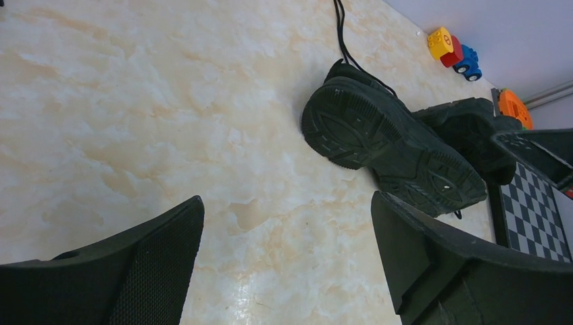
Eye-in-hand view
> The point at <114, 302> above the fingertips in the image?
No
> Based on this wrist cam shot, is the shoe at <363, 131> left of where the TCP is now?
No
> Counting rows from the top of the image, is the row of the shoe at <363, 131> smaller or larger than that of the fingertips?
Smaller
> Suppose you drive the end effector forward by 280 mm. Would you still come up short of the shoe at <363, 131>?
No
